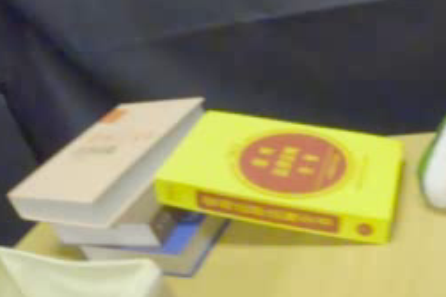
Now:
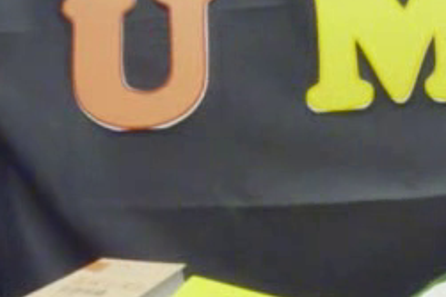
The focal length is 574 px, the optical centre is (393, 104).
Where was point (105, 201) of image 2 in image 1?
[119, 40]
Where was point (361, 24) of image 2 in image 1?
out of view
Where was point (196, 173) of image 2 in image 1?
out of view
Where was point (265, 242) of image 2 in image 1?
[295, 60]
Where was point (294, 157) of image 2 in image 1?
out of view
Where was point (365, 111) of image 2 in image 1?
out of view
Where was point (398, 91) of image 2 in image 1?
out of view
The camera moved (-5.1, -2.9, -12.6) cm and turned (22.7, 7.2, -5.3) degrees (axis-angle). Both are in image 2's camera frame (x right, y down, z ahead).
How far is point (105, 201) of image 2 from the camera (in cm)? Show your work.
In image 1: (119, 40)
Lens distortion: too large to triangulate
Depth ≈ 97.8 cm
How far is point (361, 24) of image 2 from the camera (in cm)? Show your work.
In image 1: out of view, so can't triangulate
Depth ≈ 97.4 cm
